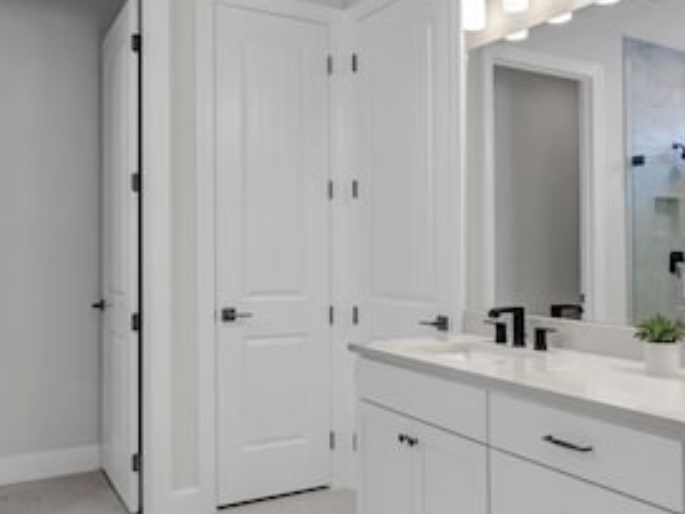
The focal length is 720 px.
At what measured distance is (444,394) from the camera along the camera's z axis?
79.4 inches

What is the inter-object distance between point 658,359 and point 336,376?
6.56ft

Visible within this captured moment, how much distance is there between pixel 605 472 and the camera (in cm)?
148

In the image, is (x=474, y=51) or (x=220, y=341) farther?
(x=220, y=341)

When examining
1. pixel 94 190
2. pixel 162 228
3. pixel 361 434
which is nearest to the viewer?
pixel 361 434

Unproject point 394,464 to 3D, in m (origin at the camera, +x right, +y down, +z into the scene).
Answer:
(0.17, 0.66, 2.25)

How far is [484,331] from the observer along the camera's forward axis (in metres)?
2.77

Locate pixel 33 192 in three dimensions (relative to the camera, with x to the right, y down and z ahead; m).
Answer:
(-1.62, -0.34, 3.94)

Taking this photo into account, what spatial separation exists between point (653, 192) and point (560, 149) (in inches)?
16.5

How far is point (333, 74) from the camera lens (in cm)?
365

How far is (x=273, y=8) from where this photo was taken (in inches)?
138

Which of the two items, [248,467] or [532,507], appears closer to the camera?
[532,507]

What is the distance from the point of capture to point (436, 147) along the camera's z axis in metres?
2.98

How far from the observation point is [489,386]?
1833 mm

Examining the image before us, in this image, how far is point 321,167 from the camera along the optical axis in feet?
11.8

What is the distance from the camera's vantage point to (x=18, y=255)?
3905 mm

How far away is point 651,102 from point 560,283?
67cm

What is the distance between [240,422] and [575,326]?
1.74 m

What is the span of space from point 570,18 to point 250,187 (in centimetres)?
168

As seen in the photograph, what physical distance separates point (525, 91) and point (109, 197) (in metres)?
2.25

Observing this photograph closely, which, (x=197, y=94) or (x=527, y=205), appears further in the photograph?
(x=197, y=94)

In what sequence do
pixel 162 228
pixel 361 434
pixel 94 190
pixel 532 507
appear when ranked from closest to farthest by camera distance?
pixel 532 507
pixel 361 434
pixel 162 228
pixel 94 190

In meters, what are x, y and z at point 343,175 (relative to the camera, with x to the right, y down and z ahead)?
(0.02, -0.41, 3.62)
